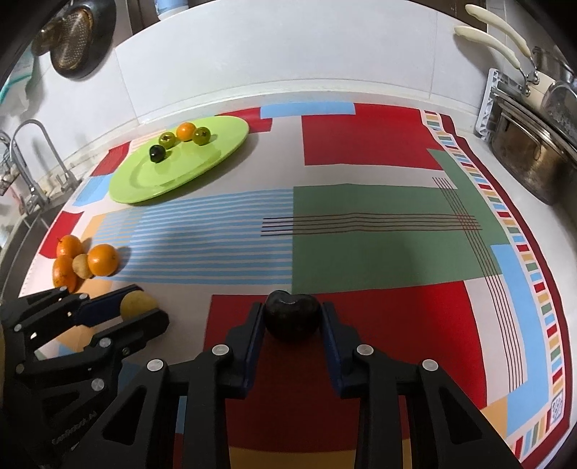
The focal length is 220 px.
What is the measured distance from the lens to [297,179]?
0.702 ft

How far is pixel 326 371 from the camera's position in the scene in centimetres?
11.1

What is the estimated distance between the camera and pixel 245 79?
0.296 m

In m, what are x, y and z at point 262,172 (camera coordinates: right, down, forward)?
(-0.032, -0.081, 0.226)

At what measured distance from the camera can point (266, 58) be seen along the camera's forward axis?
264mm

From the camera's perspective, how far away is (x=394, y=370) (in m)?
0.064

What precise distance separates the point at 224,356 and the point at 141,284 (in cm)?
13.0

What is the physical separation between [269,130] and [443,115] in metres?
0.322

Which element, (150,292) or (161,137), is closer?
(150,292)

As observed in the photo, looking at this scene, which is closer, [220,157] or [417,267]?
[417,267]

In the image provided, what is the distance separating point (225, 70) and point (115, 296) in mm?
374

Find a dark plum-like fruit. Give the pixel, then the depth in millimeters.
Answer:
[291, 319], 106 millimeters

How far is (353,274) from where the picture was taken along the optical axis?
0.147m

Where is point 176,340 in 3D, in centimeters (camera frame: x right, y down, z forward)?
(-7.7, 6.1, 12.5)

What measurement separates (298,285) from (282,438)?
98 mm

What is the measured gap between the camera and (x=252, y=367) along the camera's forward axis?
0.251 ft

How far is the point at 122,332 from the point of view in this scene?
3.44 inches

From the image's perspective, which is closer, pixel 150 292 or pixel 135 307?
pixel 135 307
